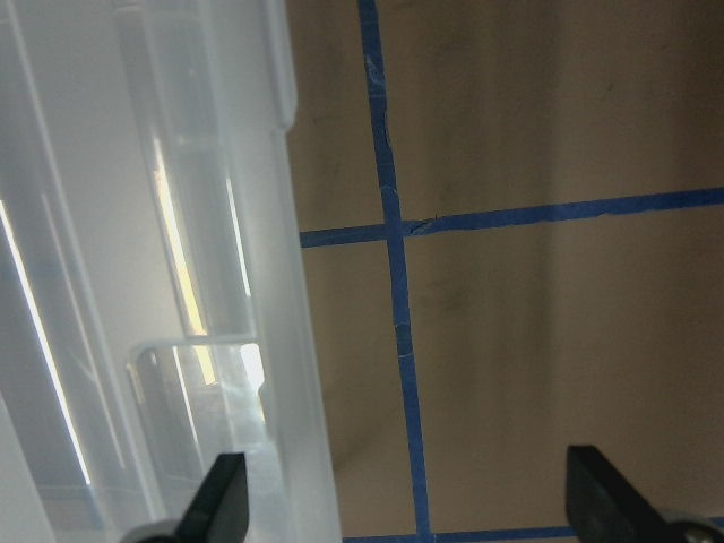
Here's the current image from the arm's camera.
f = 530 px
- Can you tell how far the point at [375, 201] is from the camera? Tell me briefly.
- Looking through the camera, the point at [375, 201] is about 0.31 meters away.
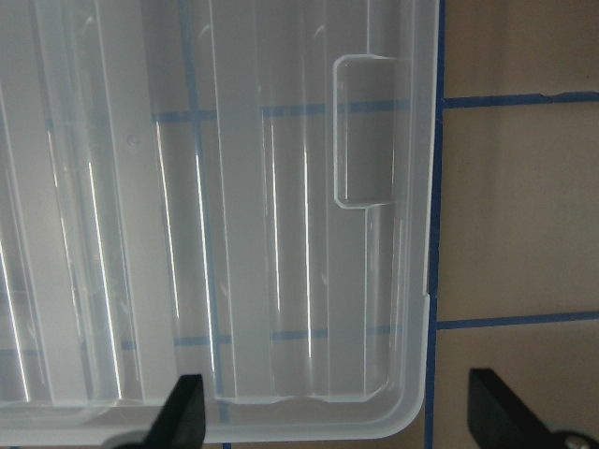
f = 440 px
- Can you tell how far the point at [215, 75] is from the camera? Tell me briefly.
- Looking through the camera, the point at [215, 75] is about 0.41 meters away.
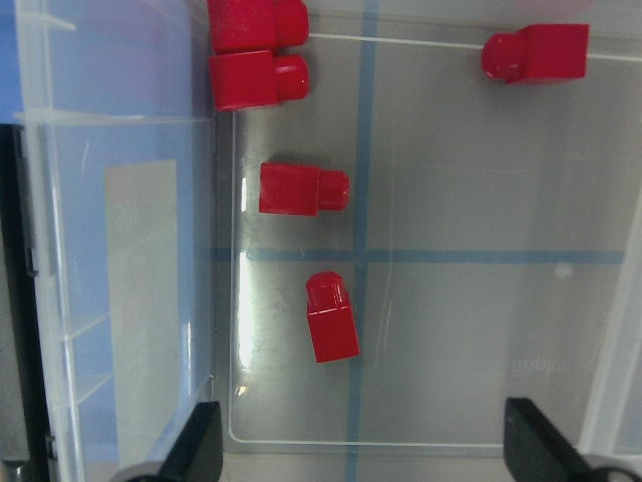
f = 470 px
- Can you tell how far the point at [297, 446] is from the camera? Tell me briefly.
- Looking through the camera, the point at [297, 446] is about 0.37 meters away.
